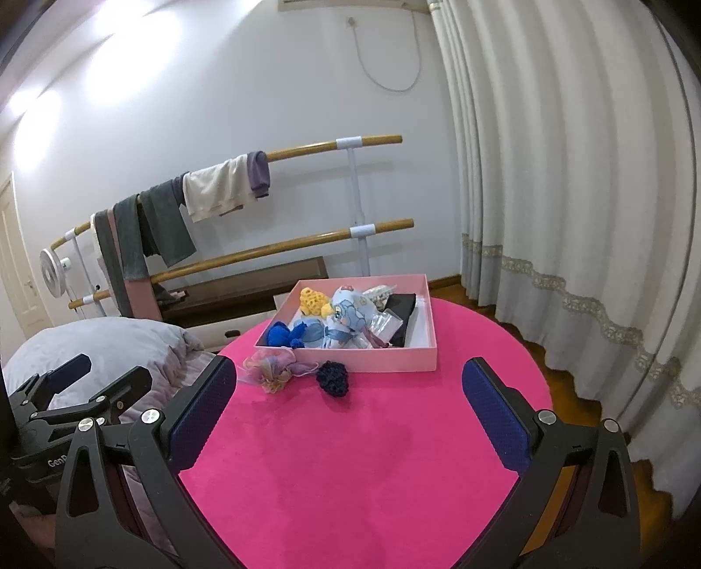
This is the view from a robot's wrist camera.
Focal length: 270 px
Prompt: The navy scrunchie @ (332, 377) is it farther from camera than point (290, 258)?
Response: No.

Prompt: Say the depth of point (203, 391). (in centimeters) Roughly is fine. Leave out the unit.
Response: 8

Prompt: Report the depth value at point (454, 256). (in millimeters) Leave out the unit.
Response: 2016

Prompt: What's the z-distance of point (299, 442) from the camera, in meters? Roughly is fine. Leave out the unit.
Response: 0.29

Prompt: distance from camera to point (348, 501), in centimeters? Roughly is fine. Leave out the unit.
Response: 22

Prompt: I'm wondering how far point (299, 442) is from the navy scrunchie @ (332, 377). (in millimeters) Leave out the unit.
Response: 102

